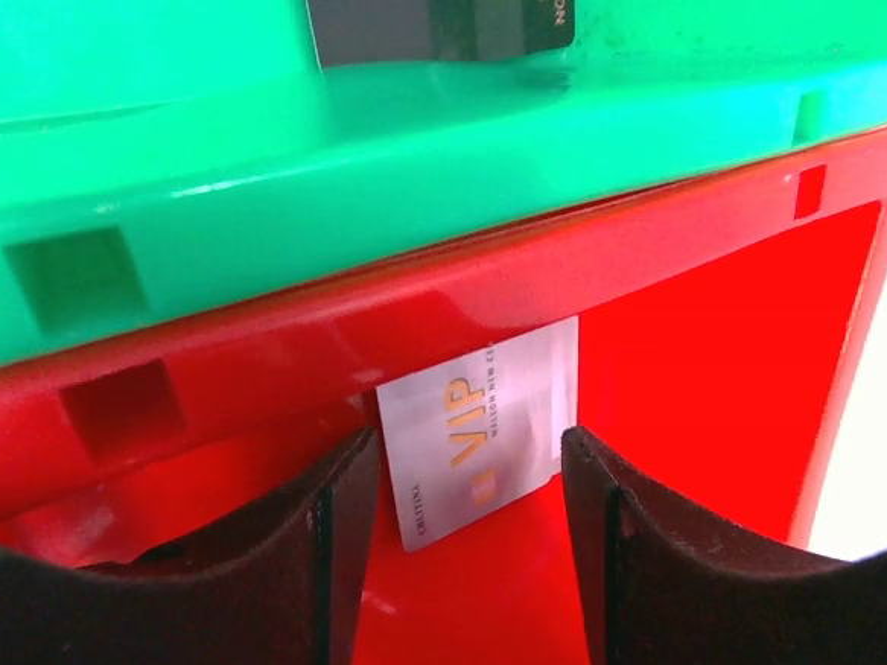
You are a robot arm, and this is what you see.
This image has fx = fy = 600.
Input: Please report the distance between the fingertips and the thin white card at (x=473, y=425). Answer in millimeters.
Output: 11 mm.
